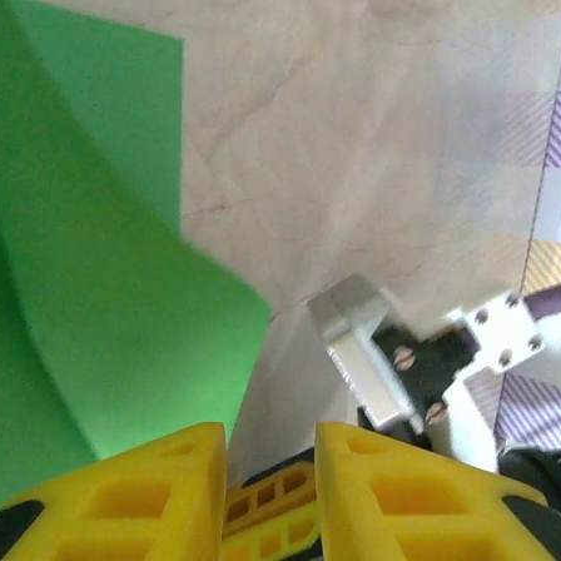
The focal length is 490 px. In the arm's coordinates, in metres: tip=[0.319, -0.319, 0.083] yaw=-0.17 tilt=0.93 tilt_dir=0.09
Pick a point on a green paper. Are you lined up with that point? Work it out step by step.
Green paper: at (145, 334)
Going straight down, the gripper lands at: (80, 361)
Offset right in the picture ~ 0.021 m
Offset up in the picture ~ 0.001 m
Picture right, in the arm's axes = (cos(yaw), sin(yaw)) = (cos(-0.17), sin(-0.17)) = (0.986, -0.169)
Picture up, in the arm's axes = (-sin(yaw), cos(yaw)) = (0.169, 0.986)
Move = offset right * picture right + offset up * picture up = 0.021 * (0.986, -0.169) + 0.001 * (0.169, 0.986) = (0.021, -0.003) m
Goal = tip + move = (0.319, -0.319) + (0.021, -0.003) = (0.340, -0.322) m
Distance to move = sqrt(0.021**2 + (-0.003)**2) = 0.021 m
Lined up (within 0.02 m)? 0.021 >= 0.02, so no
